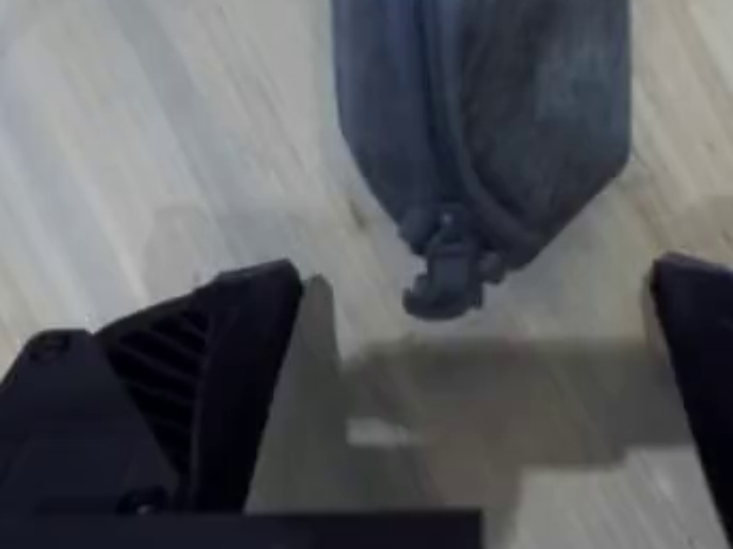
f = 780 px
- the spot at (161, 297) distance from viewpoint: 249 millimeters
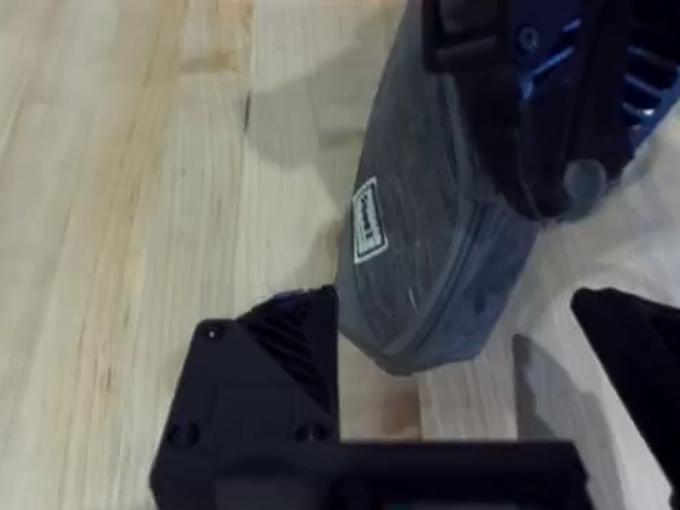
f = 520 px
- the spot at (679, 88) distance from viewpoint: 159 millimeters
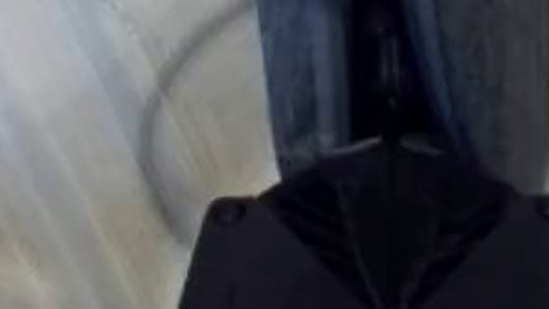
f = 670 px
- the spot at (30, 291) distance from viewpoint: 325 millimeters
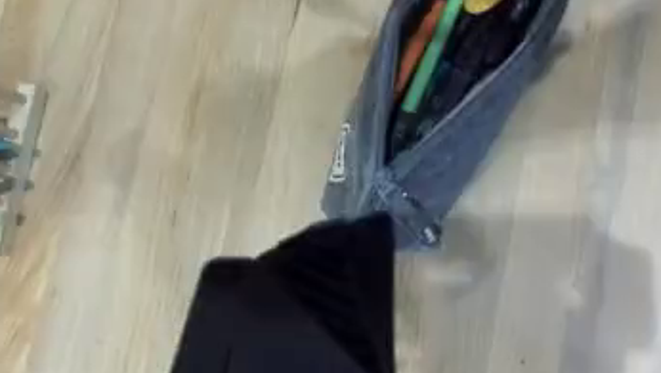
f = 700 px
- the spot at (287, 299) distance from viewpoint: 151 millimeters
